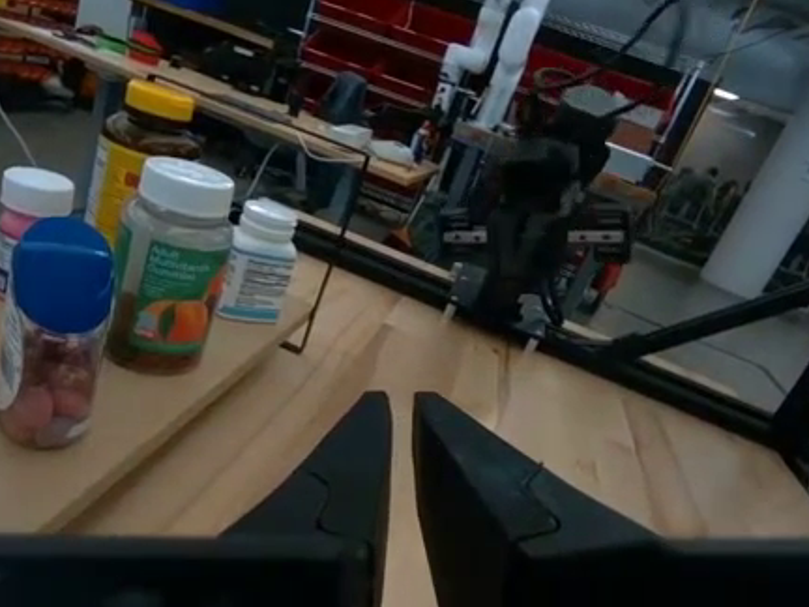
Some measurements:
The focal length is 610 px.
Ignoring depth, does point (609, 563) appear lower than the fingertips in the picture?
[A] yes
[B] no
A

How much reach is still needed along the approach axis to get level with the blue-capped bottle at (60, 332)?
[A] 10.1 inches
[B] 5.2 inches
B

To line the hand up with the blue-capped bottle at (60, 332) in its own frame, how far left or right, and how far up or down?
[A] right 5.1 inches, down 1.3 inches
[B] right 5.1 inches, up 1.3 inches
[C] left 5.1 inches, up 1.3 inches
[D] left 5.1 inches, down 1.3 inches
D

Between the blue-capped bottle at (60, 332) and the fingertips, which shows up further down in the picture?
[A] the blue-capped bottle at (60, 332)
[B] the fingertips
B

